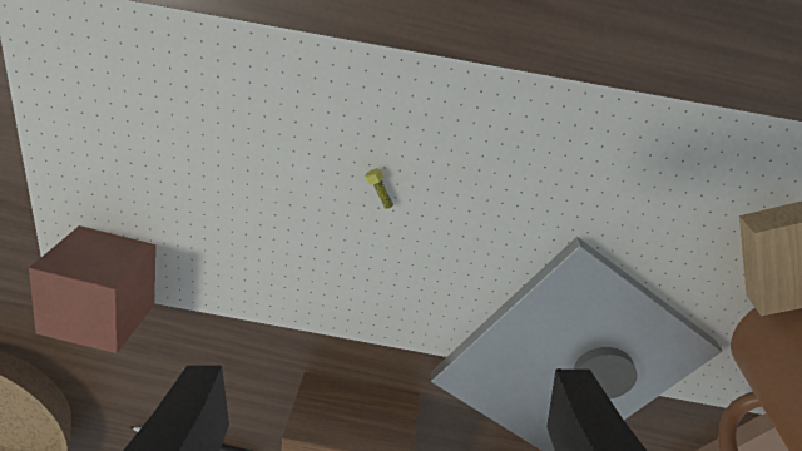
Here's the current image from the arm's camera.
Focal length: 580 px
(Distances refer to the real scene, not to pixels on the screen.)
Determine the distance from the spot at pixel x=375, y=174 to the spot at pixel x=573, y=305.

14.8 centimetres

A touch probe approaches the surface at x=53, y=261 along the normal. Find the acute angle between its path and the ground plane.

0°

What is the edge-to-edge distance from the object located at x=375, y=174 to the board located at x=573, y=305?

10.0 centimetres

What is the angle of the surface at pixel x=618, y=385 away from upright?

90°

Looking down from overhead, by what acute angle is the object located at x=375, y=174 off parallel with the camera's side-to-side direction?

66°

